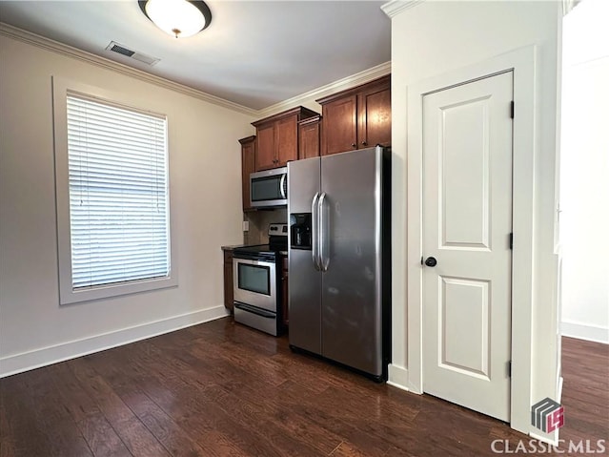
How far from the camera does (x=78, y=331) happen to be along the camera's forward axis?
2.78m

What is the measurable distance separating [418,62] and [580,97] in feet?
7.03

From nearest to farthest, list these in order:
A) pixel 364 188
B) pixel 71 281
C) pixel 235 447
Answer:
pixel 235 447 → pixel 364 188 → pixel 71 281

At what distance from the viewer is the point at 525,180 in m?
1.67

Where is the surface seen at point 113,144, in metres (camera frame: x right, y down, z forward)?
(-1.93, -0.85, 3.03)

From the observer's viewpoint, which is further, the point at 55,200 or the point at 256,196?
the point at 256,196

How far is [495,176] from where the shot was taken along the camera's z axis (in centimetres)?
178

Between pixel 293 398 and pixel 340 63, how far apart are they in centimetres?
303

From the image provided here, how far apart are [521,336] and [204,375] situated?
2222 millimetres

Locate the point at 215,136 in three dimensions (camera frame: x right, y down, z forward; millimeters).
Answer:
(-1142, -1179, 3865)

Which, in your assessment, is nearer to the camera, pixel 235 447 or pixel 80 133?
pixel 235 447

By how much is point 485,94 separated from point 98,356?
3.70 meters

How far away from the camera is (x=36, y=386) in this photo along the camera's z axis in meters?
2.25

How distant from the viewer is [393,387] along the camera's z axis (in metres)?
2.18

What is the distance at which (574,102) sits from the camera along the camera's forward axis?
119 inches

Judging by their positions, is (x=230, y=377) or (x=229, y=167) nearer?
(x=230, y=377)

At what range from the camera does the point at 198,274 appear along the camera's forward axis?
369cm

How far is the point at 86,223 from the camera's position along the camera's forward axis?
9.32 feet

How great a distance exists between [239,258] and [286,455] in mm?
2324

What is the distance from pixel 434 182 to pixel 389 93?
117 centimetres

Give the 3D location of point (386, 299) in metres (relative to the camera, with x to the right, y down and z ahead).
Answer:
(0.62, 0.54, 2.29)

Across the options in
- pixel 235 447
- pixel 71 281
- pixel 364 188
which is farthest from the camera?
pixel 71 281

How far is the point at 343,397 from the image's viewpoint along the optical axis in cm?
206
